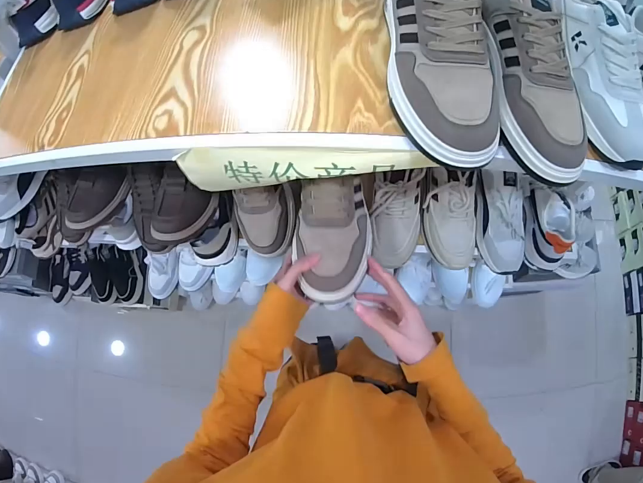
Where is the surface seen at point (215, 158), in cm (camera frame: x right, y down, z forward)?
(-11.2, -8.9, 37.5)

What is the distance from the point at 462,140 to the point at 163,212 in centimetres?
43.3

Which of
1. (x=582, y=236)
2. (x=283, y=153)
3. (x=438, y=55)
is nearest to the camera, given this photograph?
(x=438, y=55)

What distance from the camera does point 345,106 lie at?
0.367 meters

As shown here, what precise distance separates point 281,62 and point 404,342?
1.165ft

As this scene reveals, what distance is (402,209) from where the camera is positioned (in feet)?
2.118

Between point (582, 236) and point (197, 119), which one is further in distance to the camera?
point (582, 236)

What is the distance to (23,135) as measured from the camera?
39.5 centimetres

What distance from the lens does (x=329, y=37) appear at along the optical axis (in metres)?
0.395

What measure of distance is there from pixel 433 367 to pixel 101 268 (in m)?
1.047

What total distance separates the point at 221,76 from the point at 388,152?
211 millimetres

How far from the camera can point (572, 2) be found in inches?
11.84

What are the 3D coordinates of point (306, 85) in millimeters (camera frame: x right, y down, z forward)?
(-14, -169, 377)

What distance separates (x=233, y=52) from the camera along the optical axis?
0.398 meters

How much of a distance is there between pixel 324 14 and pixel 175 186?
348 mm

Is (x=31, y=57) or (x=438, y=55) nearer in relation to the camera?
(x=438, y=55)

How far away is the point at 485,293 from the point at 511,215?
0.422 m

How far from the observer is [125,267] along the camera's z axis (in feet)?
3.457

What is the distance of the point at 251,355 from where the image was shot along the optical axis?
17.26 inches

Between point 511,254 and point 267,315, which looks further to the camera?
point 511,254

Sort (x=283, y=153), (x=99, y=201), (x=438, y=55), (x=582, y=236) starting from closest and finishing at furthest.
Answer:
(x=438, y=55)
(x=283, y=153)
(x=99, y=201)
(x=582, y=236)

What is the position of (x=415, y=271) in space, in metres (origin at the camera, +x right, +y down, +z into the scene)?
(0.254, 0.080, 0.972)

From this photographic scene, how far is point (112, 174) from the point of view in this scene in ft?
2.000
